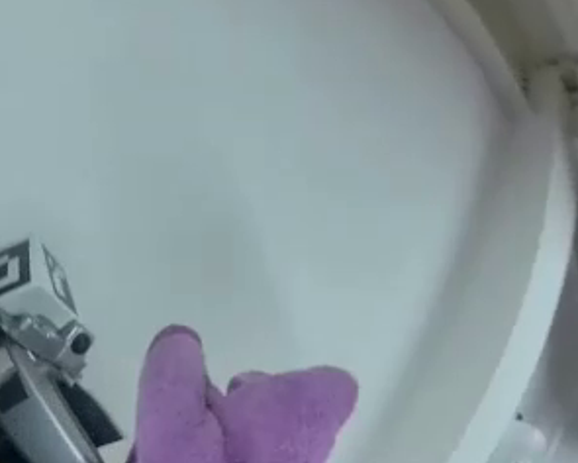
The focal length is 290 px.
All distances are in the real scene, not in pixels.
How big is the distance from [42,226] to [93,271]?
0.452 ft

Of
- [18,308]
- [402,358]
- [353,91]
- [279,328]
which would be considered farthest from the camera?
[402,358]

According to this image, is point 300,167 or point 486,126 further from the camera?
point 486,126

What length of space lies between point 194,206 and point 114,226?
0.571 feet

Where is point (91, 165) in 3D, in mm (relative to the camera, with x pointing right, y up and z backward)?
(-379, 150, -523)

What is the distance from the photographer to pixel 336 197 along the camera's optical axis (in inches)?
32.23

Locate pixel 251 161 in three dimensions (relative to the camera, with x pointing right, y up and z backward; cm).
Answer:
(-8.2, 16.1, -69.8)

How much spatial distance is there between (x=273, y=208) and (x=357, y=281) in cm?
33.8

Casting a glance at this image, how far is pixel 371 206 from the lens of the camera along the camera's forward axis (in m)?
0.885

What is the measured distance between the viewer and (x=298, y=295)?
76.4 cm

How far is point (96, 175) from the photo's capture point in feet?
1.734

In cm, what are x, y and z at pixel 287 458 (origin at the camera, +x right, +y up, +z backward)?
(0.2, -5.7, -6.2)

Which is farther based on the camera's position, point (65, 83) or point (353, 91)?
point (353, 91)

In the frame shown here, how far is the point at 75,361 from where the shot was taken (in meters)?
0.163

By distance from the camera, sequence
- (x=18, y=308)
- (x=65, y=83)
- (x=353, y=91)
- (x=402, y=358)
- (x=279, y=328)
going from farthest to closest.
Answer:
1. (x=402, y=358)
2. (x=353, y=91)
3. (x=279, y=328)
4. (x=65, y=83)
5. (x=18, y=308)

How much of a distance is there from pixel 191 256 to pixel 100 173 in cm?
25.4

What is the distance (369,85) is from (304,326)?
28.28 inches

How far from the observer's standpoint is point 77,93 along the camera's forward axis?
0.510 metres

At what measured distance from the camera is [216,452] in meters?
0.063

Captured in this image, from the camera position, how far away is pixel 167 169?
0.601 meters

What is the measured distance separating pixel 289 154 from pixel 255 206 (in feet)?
0.519

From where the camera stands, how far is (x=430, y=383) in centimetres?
102.3

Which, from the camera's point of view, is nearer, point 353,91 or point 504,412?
point 353,91
